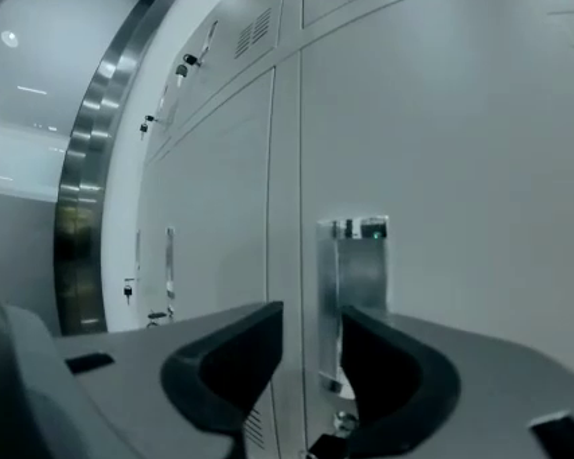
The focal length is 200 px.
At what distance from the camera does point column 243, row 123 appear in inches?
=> 7.0in.
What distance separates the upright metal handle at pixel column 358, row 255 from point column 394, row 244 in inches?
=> 0.8in.
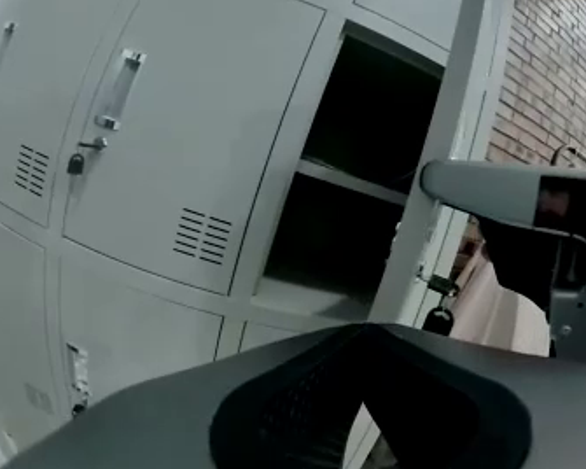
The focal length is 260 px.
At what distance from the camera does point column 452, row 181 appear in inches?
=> 5.2in.
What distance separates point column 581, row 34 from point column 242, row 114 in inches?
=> 73.0in.
